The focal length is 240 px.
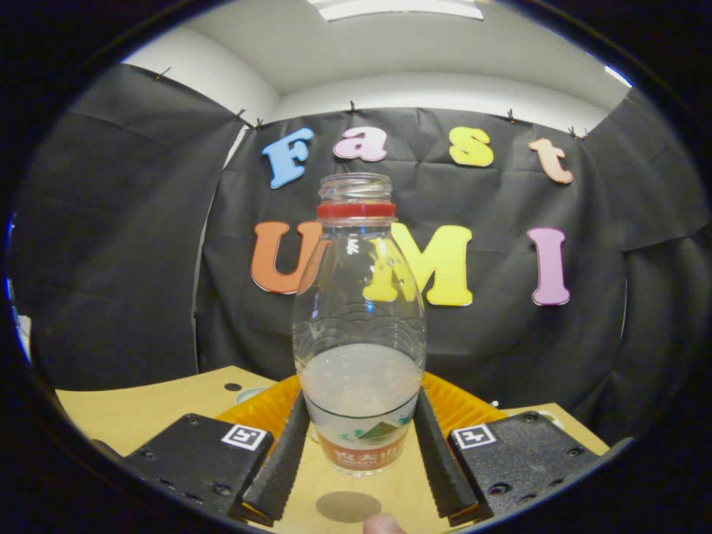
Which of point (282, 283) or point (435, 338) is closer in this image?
point (435, 338)

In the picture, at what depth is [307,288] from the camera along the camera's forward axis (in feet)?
0.34

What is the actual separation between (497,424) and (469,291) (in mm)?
684

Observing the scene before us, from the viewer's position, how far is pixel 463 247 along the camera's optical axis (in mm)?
719

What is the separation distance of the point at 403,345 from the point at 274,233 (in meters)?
0.92

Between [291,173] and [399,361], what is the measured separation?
1.09m

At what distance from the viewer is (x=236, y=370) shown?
27.43 inches

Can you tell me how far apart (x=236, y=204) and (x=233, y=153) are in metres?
0.45

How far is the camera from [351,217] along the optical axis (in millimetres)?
97

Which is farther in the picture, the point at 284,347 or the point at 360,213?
the point at 284,347

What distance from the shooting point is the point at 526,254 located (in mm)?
655

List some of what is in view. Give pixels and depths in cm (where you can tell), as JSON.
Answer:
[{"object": "bottle", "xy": [360, 326], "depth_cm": 9.2}, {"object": "table", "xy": [146, 411]}, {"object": "coaster", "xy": [250, 394]}]

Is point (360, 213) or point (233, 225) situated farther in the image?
point (233, 225)

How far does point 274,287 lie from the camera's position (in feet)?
2.82

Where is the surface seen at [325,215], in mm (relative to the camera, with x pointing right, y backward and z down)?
(-13, -100, -25)

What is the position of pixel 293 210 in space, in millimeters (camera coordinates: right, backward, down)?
(-252, -935, -263)

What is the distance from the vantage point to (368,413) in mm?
92

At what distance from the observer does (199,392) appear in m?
0.50
